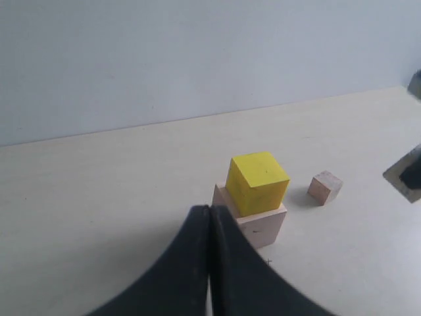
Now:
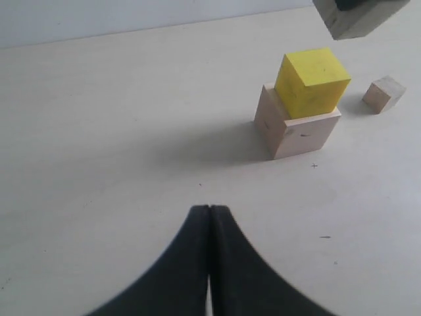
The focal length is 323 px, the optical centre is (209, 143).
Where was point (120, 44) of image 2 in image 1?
[79, 146]
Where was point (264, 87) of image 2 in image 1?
[216, 185]
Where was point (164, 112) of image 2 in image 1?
[121, 212]
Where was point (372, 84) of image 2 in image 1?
[313, 178]
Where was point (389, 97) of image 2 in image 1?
[330, 191]
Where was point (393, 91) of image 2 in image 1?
[332, 185]
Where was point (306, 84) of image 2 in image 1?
[251, 185]
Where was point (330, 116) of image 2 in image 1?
[277, 213]
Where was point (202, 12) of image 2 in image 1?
[160, 116]
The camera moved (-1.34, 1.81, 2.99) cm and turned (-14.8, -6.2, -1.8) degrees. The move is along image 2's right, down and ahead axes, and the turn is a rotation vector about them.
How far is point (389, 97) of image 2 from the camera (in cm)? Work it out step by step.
Same point in image 1: (330, 191)
Lens distortion: small
With the camera's turn undone = (330, 191) rotated by (14.8, 6.2, 1.8) degrees = (371, 112)
Disparity in x = 371 - 389 = -18 px
Pixels from centre = 371 - 209 = 162 px
Depth = (focal length * move right - pixels from centre * move ahead) / disparity = (323 * (-1.34) - 162 * 2.99) / (-18) = (-432.82 - 484.38) / (-18) = -917.2 / (-18) = 51.0 cm
